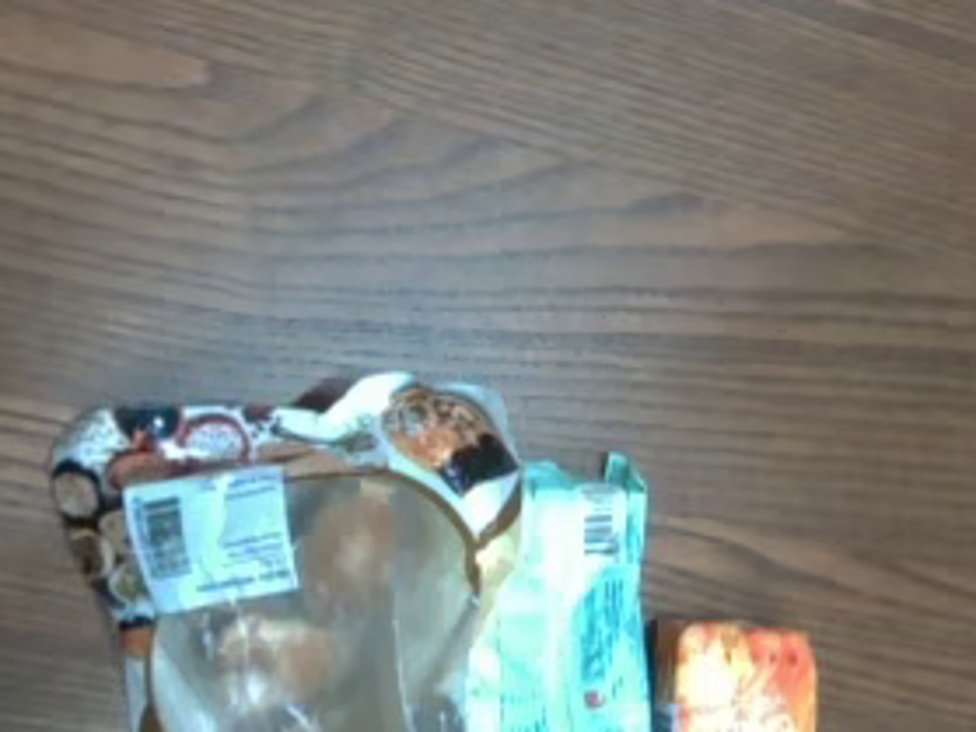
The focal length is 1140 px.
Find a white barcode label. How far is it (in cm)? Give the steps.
Location: (204, 523)
Endpoints: (134, 552), (286, 529)
Size in the image = √((286 − 134)² + (552 − 529)²) = 154 px
Real size ≈ 4.7 cm
Depth = focal length × real size ÷ size in the image = 1140 × 4.7 ÷ 154 = 34.8 cm
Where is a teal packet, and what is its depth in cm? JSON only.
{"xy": [554, 677], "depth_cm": 37.4}
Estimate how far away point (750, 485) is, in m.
0.422
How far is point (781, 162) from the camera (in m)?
0.436
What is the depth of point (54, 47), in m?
0.370
